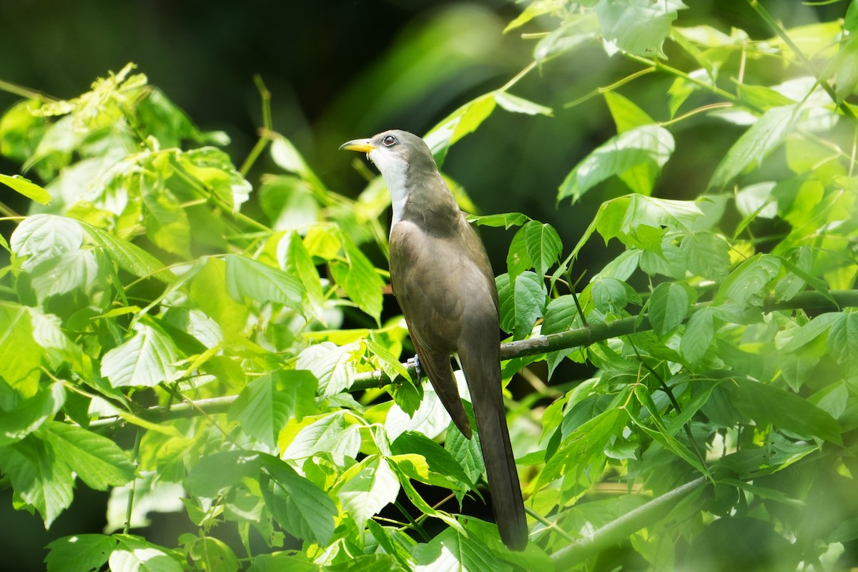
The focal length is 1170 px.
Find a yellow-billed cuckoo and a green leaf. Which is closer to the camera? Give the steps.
Yellow-billed cuckoo: pixel (450, 308), depth: about 74.5 cm
Green leaf: pixel (640, 216), depth: about 60.9 cm
Depths: 60.9 < 74.5
Answer: green leaf
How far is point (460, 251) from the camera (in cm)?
78.7
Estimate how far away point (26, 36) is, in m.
1.116
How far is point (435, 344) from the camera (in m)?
0.734
